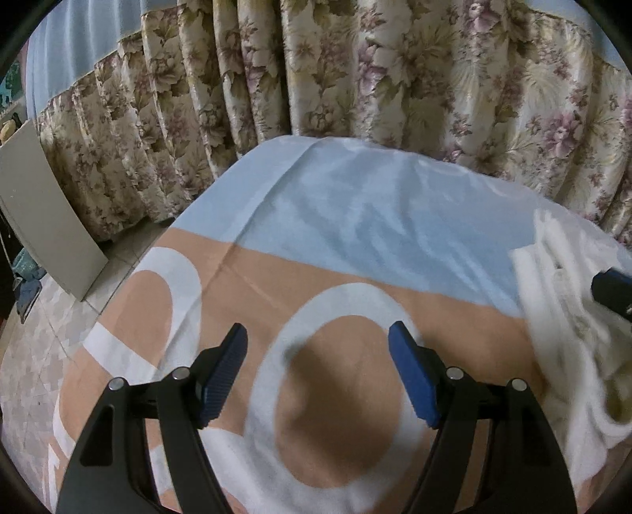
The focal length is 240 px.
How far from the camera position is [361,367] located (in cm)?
13.1

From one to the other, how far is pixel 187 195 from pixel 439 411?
0.90m

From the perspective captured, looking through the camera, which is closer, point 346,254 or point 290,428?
point 290,428

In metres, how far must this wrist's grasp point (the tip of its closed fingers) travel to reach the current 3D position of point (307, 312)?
0.03

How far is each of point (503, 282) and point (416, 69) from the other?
0.48m

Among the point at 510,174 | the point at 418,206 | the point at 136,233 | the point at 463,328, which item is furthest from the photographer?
the point at 136,233

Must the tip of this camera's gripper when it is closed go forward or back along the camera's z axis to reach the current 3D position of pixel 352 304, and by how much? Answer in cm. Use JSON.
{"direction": "forward", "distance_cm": 2.9}

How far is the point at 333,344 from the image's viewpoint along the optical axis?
14.1cm

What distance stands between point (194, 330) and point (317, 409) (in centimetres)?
9.3

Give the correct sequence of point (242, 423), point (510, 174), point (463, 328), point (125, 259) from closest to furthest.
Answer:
point (242, 423), point (463, 328), point (510, 174), point (125, 259)

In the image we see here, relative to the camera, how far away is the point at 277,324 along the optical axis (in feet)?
0.49

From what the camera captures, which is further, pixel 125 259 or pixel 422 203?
pixel 125 259

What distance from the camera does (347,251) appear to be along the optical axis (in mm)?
189

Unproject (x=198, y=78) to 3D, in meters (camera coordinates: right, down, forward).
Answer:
(-0.290, -0.444, 0.421)

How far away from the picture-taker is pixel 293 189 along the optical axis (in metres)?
0.24

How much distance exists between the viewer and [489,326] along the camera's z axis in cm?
14.0

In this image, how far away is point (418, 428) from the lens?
104 millimetres

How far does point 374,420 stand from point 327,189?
0.677 feet

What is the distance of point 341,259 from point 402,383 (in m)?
0.10

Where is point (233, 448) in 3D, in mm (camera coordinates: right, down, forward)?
(-46, 103, 97)

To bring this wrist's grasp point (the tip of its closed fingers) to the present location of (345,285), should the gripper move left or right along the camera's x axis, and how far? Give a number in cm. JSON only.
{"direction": "right", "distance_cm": 2.0}

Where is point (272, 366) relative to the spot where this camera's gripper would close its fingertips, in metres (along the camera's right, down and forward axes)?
(-0.026, 0.028, 0.001)

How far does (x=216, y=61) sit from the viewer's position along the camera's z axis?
40.5cm

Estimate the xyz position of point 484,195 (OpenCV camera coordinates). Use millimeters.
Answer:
(210, -81, 243)

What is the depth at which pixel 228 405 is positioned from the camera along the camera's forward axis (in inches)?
4.51

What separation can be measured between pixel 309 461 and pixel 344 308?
9.9 centimetres

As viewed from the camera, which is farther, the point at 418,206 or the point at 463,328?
the point at 418,206
